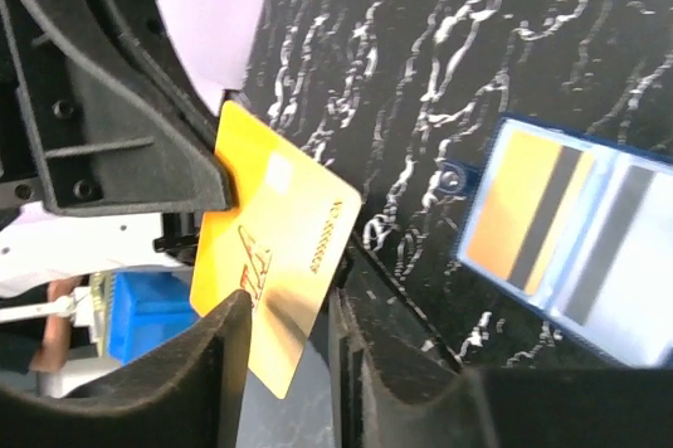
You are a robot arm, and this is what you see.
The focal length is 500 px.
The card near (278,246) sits 14 cm from the camera.
